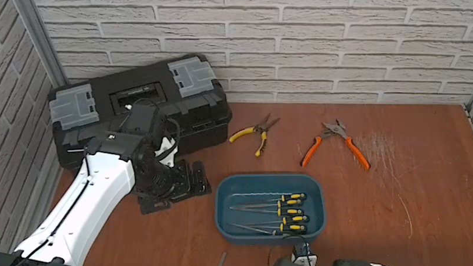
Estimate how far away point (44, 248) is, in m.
0.459
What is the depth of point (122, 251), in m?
0.947
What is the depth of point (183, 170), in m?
0.759
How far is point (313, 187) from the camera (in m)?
0.978
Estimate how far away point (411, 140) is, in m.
1.156
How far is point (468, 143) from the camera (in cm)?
115.2
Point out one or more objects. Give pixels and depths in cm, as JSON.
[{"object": "black plastic toolbox", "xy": [84, 113], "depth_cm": 96.1}, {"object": "yellow handled pliers", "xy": [263, 126], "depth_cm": 117.3}, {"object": "orange handled pliers", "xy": [329, 130], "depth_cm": 116.3}]
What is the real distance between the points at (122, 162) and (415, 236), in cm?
70.6
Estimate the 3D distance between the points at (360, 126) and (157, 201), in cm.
65.7
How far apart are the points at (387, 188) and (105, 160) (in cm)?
72.5
